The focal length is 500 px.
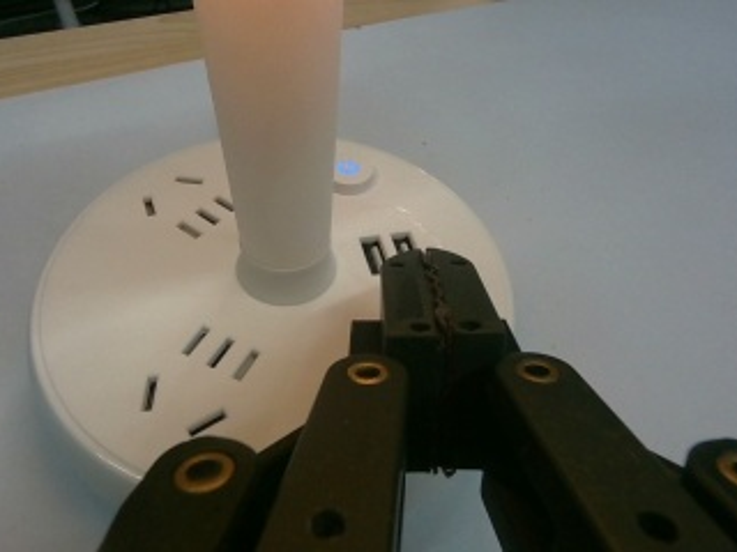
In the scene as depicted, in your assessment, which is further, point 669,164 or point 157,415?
point 669,164

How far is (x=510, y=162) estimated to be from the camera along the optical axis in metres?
0.210

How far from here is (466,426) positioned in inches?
3.07

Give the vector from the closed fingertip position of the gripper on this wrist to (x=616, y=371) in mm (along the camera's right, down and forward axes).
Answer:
(63, 21, 36)

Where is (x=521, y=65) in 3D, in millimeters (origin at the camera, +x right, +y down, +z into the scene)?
(82, -113, 265)

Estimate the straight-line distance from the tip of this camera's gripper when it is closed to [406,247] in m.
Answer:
0.025

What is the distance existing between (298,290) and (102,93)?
164mm

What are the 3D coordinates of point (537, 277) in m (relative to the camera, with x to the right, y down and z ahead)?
(0.058, 0.000, 0.170)

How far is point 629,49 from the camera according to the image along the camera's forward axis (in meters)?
0.289

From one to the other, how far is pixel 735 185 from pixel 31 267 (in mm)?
274

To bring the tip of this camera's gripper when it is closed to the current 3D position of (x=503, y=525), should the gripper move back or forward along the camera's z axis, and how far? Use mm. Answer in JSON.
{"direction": "back", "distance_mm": 40}

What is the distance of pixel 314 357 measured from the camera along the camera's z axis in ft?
0.361

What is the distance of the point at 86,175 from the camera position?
0.183 meters

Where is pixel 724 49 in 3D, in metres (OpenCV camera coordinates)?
(0.218, -0.139, 0.300)

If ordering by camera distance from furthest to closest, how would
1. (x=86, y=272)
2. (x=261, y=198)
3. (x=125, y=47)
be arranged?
(x=125, y=47) > (x=86, y=272) > (x=261, y=198)

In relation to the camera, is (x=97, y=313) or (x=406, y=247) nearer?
(x=97, y=313)

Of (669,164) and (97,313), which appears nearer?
(97,313)

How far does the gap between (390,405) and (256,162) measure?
0.050m

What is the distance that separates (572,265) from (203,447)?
149 millimetres

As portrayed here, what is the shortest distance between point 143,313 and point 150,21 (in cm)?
26.2

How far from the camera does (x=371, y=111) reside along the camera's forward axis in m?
0.225

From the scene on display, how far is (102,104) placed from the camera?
0.212m

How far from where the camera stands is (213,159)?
15.0cm

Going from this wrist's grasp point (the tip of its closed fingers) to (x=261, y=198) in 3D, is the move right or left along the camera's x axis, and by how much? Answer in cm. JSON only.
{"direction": "left", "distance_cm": 3.2}

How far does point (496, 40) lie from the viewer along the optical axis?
0.280 metres

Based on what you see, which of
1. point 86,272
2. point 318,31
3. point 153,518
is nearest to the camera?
point 153,518
